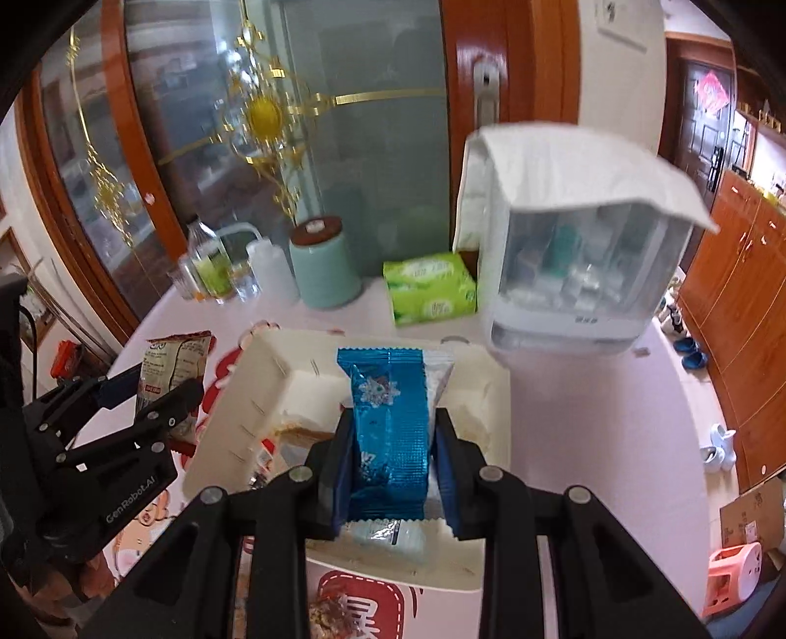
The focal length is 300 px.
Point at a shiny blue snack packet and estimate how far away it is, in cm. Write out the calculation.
Pixel: (388, 418)
Endpoints: (355, 435), (428, 430)
Size in pixels = sqrt((428 - 355)^2 + (435 - 430)^2) = 73 px
Actual size: about 2.5 cm
Depth = focal length * actual size / size in pixels = 300 * 2.5 / 73 = 10.3 cm
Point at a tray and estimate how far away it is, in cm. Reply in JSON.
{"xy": [266, 384], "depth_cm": 37.8}
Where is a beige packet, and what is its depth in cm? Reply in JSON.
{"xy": [167, 369], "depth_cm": 15.1}
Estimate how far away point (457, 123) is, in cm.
34.2
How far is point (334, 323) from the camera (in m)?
0.480
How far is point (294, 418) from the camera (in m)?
0.370
